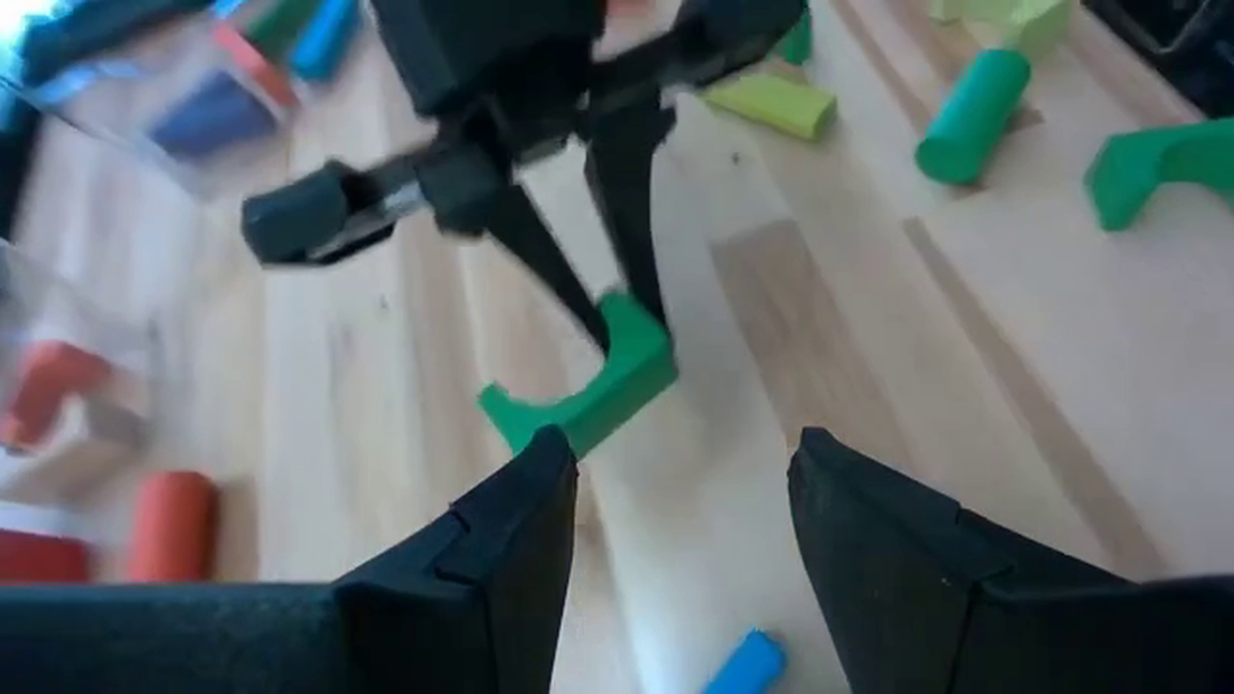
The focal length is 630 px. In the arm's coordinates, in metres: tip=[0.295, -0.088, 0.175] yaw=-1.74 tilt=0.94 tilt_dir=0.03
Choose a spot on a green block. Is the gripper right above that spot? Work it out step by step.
Green block: at (589, 413)
Going straight down, the gripper lands at: (760, 617)
Gap right in the image ≈ -0.041 m
Gap up in the image ≈ 0.049 m
Image right, in the arm's axes = (cos(yaw), sin(yaw)) = (cos(-1.74), sin(-1.74)) = (-0.168, -0.986)
Image up, in the arm's axes = (-sin(yaw), cos(yaw)) = (0.986, -0.168)
Move = gap right × image right + gap up × image up = -0.041 × (-0.168, -0.986) + 0.049 × (0.986, -0.168) = (0.055, 0.032) m
Target = tip + move = (0.295, -0.088) + (0.055, 0.032) = (0.350, -0.056) m
Length of the move = √(0.055² + 0.032²) = 0.064 m
Lined up (within 0.02 m)? 0.064 ≥ 0.02, so no
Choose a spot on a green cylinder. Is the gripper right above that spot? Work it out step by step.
Green cylinder: at (966, 132)
Going straight down, the gripper lands at: (760, 617)
Gap right in the image ≈ 0.120 m
Gap up in the image ≈ 0.192 m
Image right, in the arm's axes = (cos(yaw), sin(yaw)) = (cos(-1.74), sin(-1.74)) = (-0.168, -0.986)
Image up, in the arm's axes = (-sin(yaw), cos(yaw)) = (0.986, -0.168)
Move = gap right × image right + gap up × image up = 0.120 × (-0.168, -0.986) + 0.192 × (0.986, -0.168) = (0.169, -0.151) m
Target = tip + move = (0.295, -0.088) + (0.169, -0.151) = (0.464, -0.239) m
Length of the move = √(0.169² + (-0.151)²) = 0.227 m
Lined up (within 0.02 m)? 0.227 ≥ 0.02, so no
